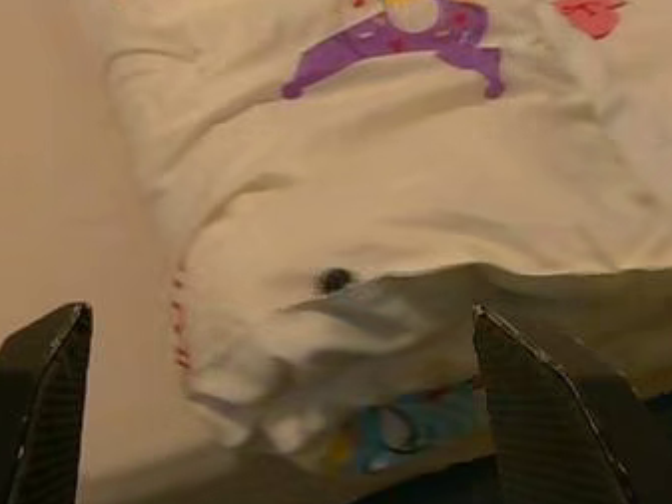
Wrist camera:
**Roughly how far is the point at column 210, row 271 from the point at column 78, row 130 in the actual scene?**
24.2 centimetres

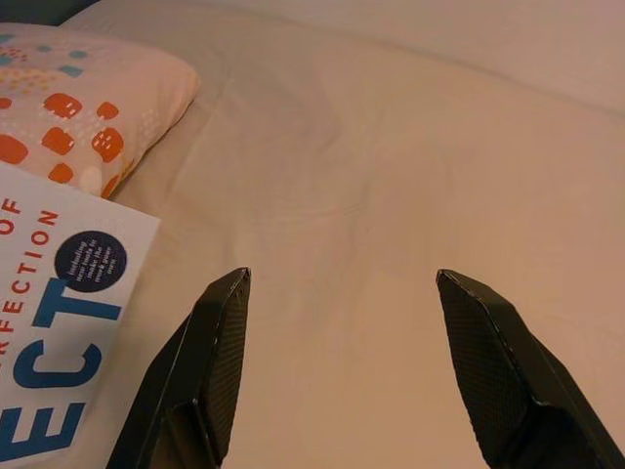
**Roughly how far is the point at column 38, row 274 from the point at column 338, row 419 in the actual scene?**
27.3 centimetres

